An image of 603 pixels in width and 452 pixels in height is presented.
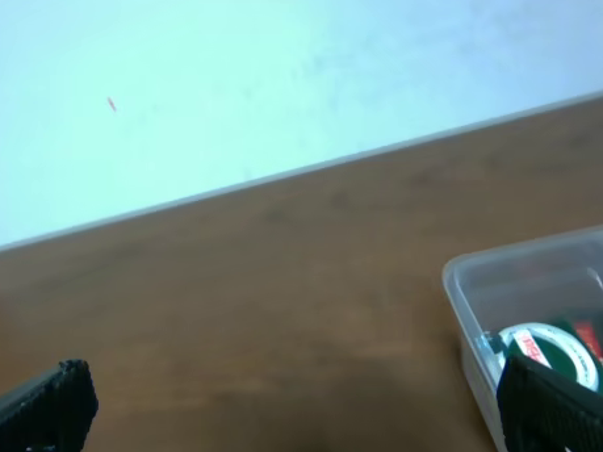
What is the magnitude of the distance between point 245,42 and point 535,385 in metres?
0.52

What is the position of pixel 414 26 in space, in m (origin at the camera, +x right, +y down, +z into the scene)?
(0.140, -0.247, 0.535)

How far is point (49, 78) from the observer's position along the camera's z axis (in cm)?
52.1

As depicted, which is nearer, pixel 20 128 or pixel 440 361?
pixel 440 361

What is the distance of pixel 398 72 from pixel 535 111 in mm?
218

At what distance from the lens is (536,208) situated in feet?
1.54

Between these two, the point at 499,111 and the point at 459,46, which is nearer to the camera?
the point at 459,46

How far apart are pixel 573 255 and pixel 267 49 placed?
40.6 centimetres

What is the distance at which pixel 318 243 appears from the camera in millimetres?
500

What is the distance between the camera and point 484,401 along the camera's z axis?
0.29 meters

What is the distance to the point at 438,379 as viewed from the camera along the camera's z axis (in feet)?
1.11

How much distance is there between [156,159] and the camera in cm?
60.2

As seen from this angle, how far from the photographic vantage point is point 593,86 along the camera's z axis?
1.987ft

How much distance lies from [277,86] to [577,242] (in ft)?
1.30

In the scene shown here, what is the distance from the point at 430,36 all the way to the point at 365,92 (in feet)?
0.34

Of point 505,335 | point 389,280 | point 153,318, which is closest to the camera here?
point 505,335

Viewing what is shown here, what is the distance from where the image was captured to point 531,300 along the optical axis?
31.6 cm

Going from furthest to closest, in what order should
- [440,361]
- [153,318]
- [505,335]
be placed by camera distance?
[153,318] → [440,361] → [505,335]

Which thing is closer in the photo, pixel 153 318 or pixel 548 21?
pixel 153 318

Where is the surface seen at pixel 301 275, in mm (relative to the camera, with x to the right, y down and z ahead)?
(0, 54, 465)

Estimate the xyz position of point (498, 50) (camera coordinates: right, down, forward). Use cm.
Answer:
(25.6, -22.8, 56.3)

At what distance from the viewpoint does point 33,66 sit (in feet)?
1.68

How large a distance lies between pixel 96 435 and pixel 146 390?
0.05 metres
